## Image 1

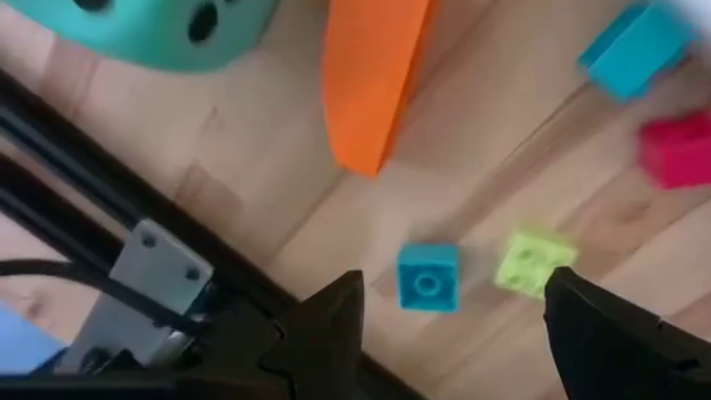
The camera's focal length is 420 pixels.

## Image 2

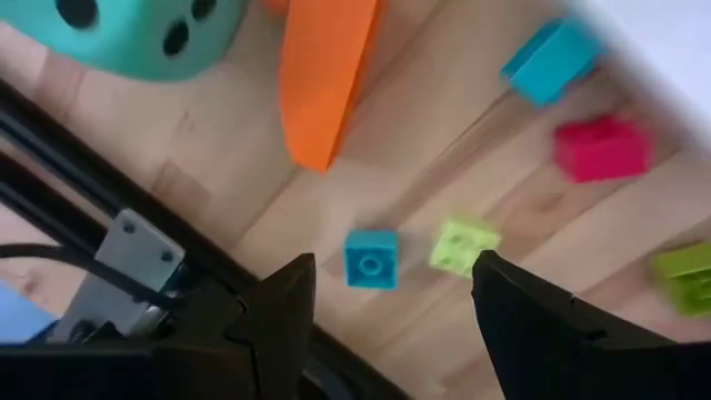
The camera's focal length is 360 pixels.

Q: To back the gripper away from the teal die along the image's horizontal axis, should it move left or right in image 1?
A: right
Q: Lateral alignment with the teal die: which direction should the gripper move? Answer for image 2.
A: left
